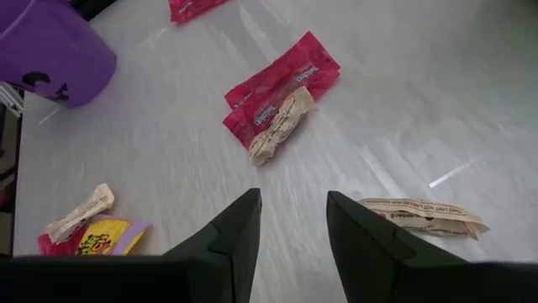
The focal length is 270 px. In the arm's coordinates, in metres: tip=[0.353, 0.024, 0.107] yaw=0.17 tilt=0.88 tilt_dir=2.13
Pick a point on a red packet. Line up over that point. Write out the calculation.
Red packet: pixel (286, 84)
Where the gripper would land: (345, 234)
Offset right in the image ≈ -0.038 m
Offset up in the image ≈ 0.139 m
Image right, in the arm's axes = (cos(yaw), sin(yaw)) = (cos(0.17), sin(0.17)) = (0.986, 0.169)
Image up, in the arm's axes = (-sin(yaw), cos(yaw)) = (-0.169, 0.986)
Move = offset right × image right + offset up × image up = -0.038 × (0.986, 0.169) + 0.139 × (-0.169, 0.986) = (-0.061, 0.131) m
Goal = tip + move = (0.353, 0.024) + (-0.061, 0.131) = (0.292, 0.155) m
Distance to move = √((-0.061)² + 0.131²) = 0.145 m
Lined up already (within 0.02 m)? 0.145 ≥ 0.02, so no
